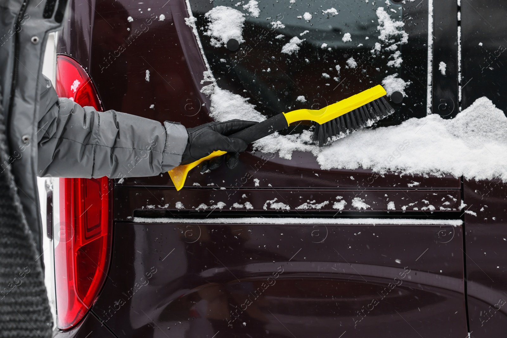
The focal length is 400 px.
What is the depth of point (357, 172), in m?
0.861
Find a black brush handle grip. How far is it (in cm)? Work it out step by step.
Location: (261, 129)
Opposite edges: (228, 137), (286, 120)
Apparent span = sqrt((286 - 228)^2 + (137 - 120)^2) = 60 px
True span ≈ 12.9 cm
Distance = focal length * true span / apparent span = 400 * 12.9 / 60 = 86.0 cm
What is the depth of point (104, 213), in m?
0.875
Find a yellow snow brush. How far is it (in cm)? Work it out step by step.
Location: (323, 124)
Opposite edges: (169, 171), (387, 101)
Apparent span = sqrt((387 - 169)^2 + (171 - 101)^2) = 229 px
True span ≈ 50.7 cm
Distance = focal length * true span / apparent span = 400 * 50.7 / 229 = 88.6 cm
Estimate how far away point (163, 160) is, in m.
0.801
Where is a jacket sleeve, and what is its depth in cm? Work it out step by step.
Location: (103, 142)
Opposite edges: (36, 134), (182, 151)
Apparent span = sqrt((182 - 36)^2 + (151 - 134)^2) = 147 px
True span ≈ 28.3 cm
Distance = focal length * true span / apparent span = 400 * 28.3 / 147 = 77.0 cm
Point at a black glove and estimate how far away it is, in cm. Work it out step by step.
Location: (214, 143)
Opposite edges: (182, 156), (257, 122)
Apparent span = sqrt((257 - 182)^2 + (156 - 122)^2) = 82 px
True span ≈ 17.2 cm
Distance = focal length * true span / apparent span = 400 * 17.2 / 82 = 83.9 cm
